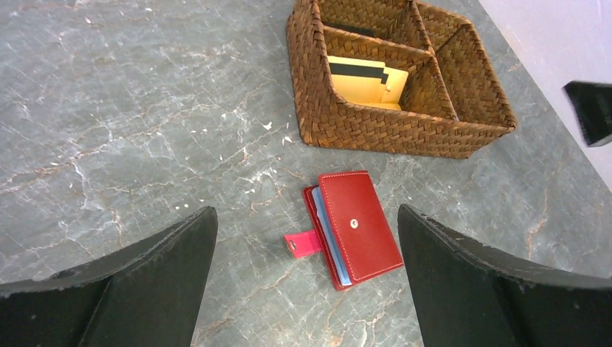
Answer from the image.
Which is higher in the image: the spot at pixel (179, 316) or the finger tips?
the finger tips

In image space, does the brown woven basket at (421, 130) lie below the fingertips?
no

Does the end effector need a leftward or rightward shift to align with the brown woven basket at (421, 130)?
right

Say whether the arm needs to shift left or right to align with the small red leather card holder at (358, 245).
right

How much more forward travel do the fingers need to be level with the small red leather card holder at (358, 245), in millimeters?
approx. 52 millimeters

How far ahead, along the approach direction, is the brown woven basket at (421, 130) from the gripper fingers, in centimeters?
approx. 17.1 centimeters

